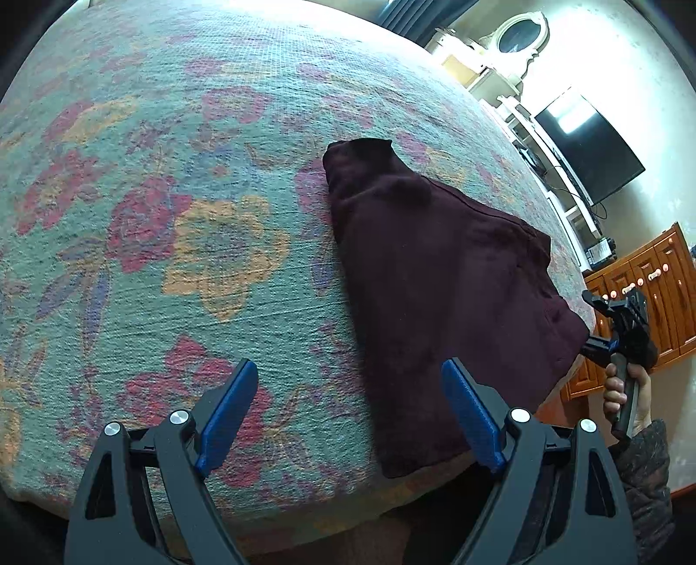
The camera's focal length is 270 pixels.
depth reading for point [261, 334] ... 5 inches
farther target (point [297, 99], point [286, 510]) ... point [297, 99]
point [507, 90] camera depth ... 59 inches
